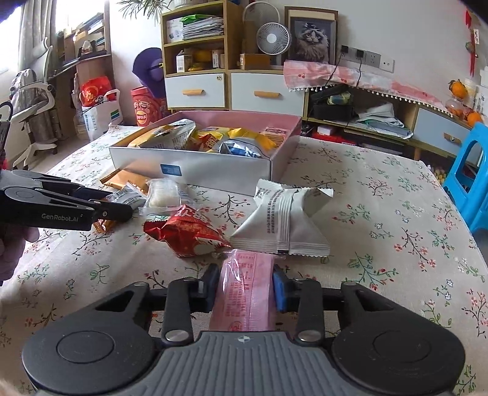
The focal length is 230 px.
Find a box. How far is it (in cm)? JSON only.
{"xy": [249, 61], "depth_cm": 89.2}
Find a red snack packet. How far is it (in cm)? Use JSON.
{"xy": [188, 233], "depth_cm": 16.4}
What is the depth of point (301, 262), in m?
0.179
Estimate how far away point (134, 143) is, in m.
0.299
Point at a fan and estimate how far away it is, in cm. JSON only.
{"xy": [273, 37], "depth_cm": 86.3}
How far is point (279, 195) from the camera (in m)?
0.173
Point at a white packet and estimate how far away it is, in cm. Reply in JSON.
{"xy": [280, 226], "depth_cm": 16.8}
